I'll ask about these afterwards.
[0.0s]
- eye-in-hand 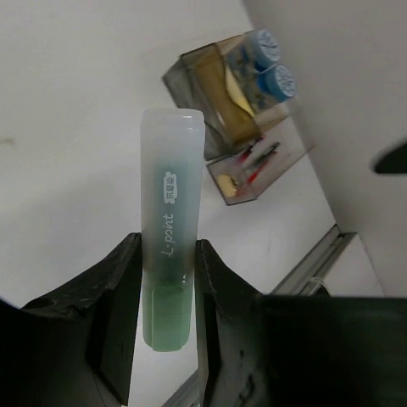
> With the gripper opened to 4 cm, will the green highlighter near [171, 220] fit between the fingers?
Yes
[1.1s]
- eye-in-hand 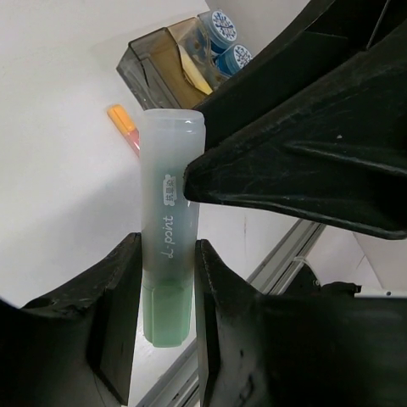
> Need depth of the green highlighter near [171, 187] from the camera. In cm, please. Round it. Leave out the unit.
12
